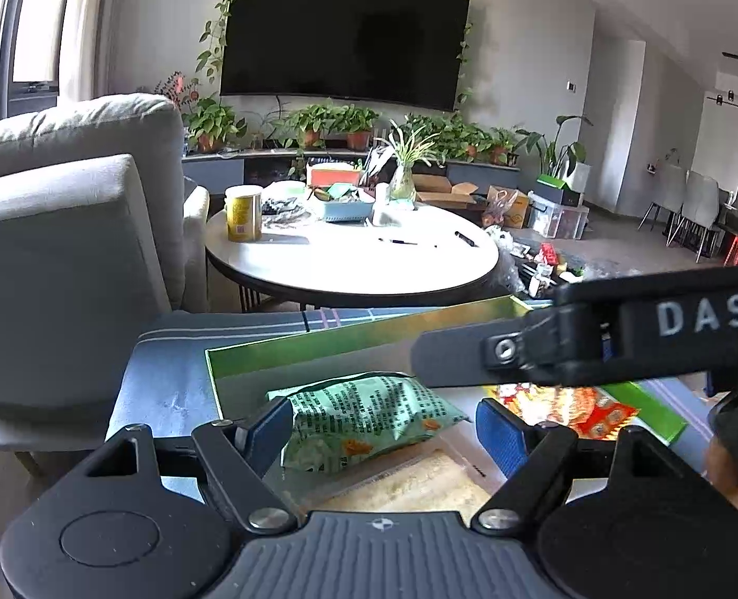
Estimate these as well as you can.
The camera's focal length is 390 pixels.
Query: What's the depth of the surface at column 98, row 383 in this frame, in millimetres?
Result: About 530 millimetres.
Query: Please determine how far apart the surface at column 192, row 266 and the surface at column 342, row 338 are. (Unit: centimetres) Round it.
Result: About 50 centimetres.
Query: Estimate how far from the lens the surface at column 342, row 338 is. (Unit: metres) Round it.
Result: About 0.28 metres.
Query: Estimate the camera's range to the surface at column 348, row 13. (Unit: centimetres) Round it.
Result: About 196 centimetres.
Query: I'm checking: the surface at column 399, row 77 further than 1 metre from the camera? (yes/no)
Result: Yes.
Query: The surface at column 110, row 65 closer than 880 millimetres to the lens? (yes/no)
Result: No.
